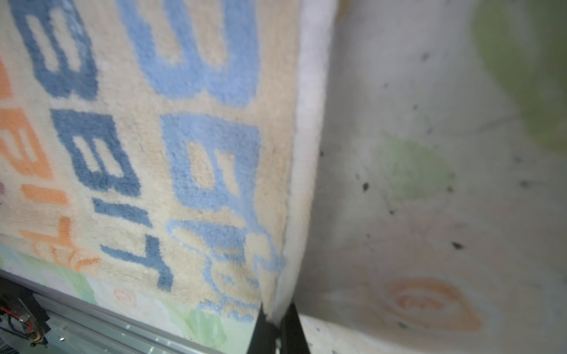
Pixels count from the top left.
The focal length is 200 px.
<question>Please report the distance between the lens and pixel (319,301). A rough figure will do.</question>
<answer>Somewhere near 9 centimeters.</answer>
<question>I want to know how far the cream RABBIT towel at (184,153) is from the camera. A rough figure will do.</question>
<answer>The cream RABBIT towel at (184,153) sits about 7 centimeters away.</answer>
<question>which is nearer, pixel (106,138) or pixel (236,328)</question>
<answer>Pixel (106,138) is closer to the camera.</answer>
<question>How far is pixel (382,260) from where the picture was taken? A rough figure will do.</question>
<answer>Estimated at 7 centimeters.</answer>
